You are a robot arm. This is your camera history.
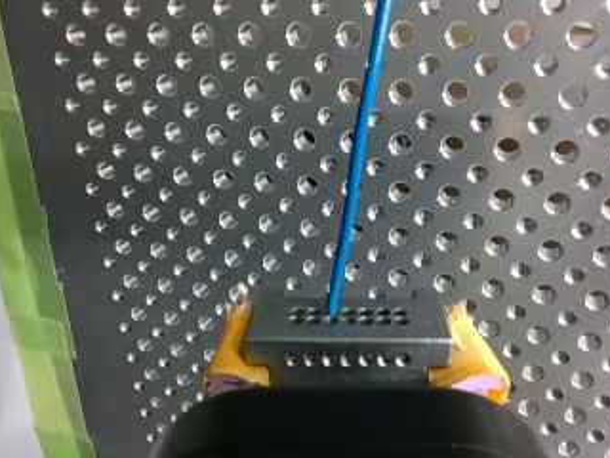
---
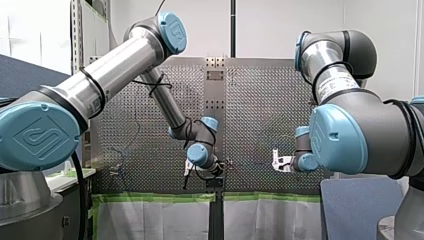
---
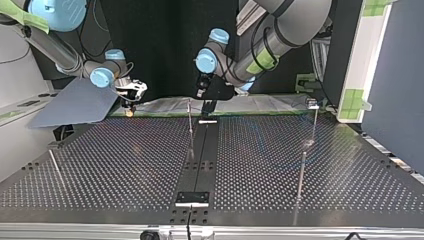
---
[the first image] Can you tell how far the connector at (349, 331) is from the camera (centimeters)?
Looking through the camera, the connector at (349, 331) is about 11.2cm away.
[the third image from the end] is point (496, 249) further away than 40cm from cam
no
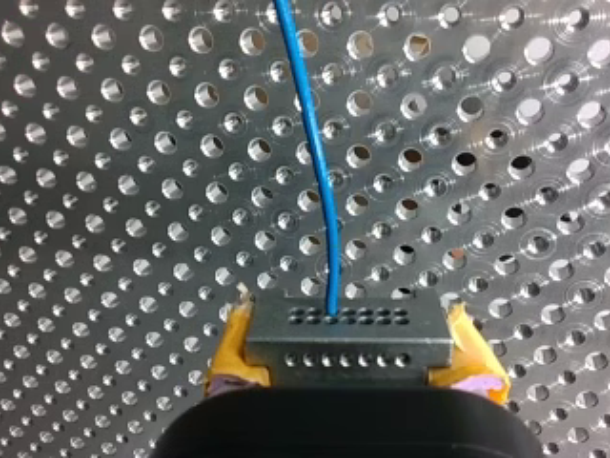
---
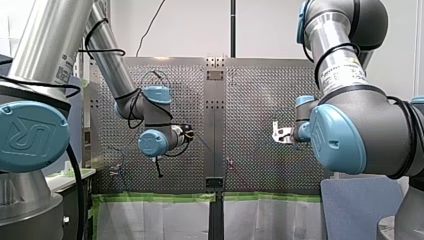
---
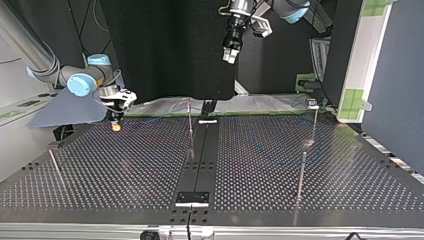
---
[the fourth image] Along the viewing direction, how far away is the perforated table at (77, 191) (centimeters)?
The perforated table at (77, 191) has a depth from the camera of 26.2cm.
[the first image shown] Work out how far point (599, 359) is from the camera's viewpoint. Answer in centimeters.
The z-distance from the camera to point (599, 359) is 23.4cm.
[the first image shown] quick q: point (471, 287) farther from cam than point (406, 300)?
yes
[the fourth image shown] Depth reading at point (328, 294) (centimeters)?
Point (328, 294) lies at roughly 12.3cm from the camera.
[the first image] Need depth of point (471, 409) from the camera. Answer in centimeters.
Along the camera's viewing axis, point (471, 409) is 8.1cm out.
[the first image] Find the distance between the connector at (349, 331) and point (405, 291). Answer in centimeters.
The straight-line distance between the connector at (349, 331) and point (405, 291) is 14.4cm.
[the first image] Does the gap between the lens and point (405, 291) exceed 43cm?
no
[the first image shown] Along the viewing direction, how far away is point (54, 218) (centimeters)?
Point (54, 218) appears at a camera distance of 30.2cm.
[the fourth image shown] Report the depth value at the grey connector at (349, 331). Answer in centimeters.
Relative to the camera, the grey connector at (349, 331) sits at a depth of 11.4cm.
